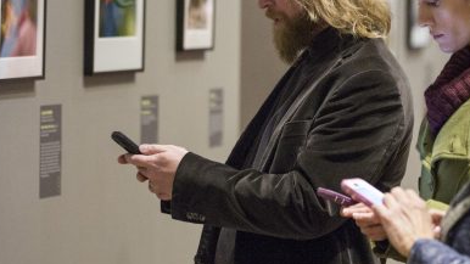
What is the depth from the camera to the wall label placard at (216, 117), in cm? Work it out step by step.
Edge pixels: (216, 87), (215, 147)
True size across the line of sight ~ 28.1 cm
Size in the image = sqrt((216 - 215)**2 + (147 - 87)**2) = 60 px
Focal length ~ 1220 px
Depth = focal length * true size / size in the image = 1220 * 28.1 / 60 = 571.4 cm
